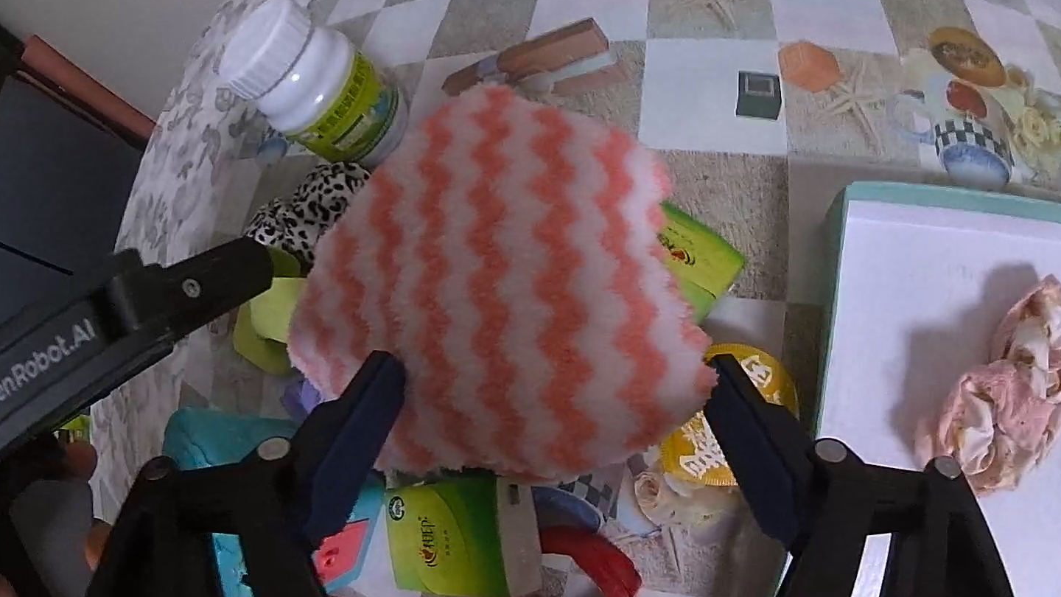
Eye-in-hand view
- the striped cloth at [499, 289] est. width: 90 mm
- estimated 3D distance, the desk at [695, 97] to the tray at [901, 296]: 124 mm
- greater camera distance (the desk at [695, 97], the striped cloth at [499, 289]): the desk
